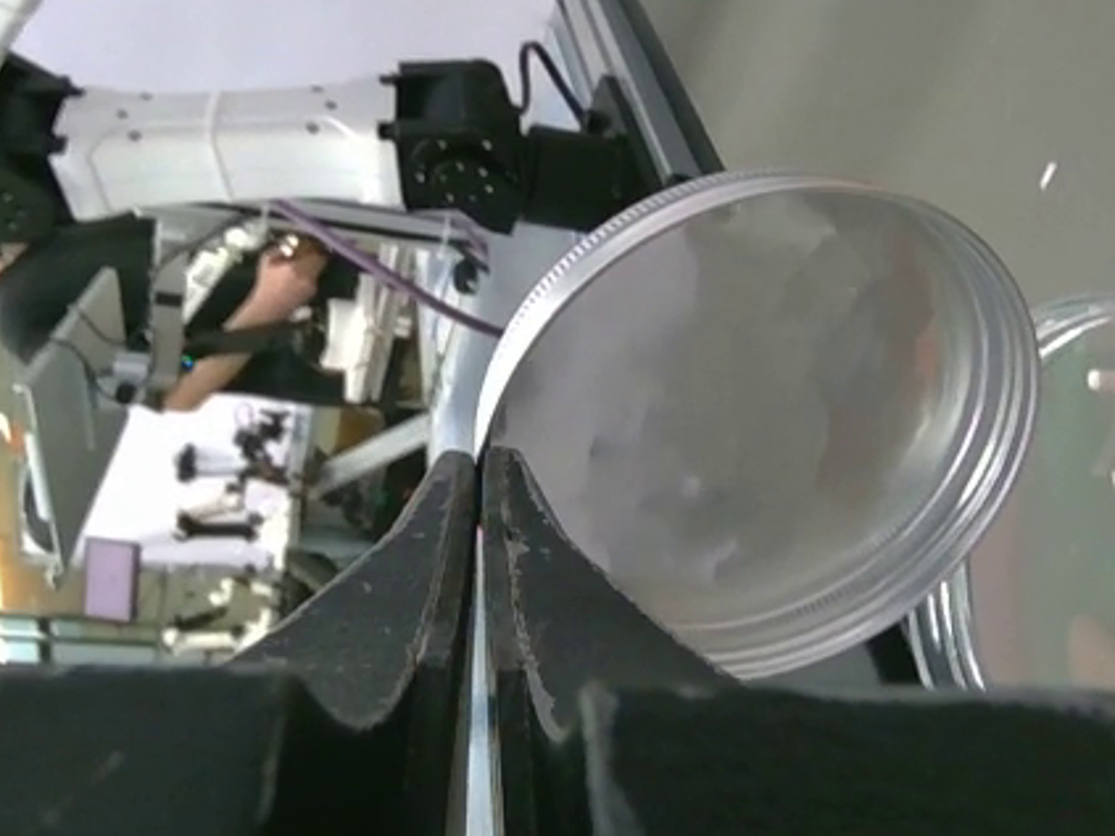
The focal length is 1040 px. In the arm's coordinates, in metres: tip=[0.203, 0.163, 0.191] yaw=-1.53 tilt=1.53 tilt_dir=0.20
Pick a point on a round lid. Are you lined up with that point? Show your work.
Round lid: pixel (763, 396)
Where the gripper would land if lowered straight down: (900, 516)
Offset right in the image ≈ 0.005 m (measured parallel to the ground, though from here the point appears left of the landing spot)
Offset up in the image ≈ 0.015 m
Image right, in the arm's axes = (cos(yaw), sin(yaw)) = (cos(-1.53), sin(-1.53)) = (0.041, -0.999)
Image up, in the arm's axes = (-sin(yaw), cos(yaw)) = (0.999, 0.041)
Move = offset right * image right + offset up * image up = 0.005 * (0.041, -0.999) + 0.015 * (0.999, 0.041) = (0.015, -0.004) m
Goal = tip + move = (0.203, 0.163) + (0.015, -0.004) = (0.218, 0.159) m
Length of the move = sqrt(0.015^2 + (-0.004)^2) = 0.016 m
Lined up (within 0.02 m)? 0.016 < 0.02, so yes
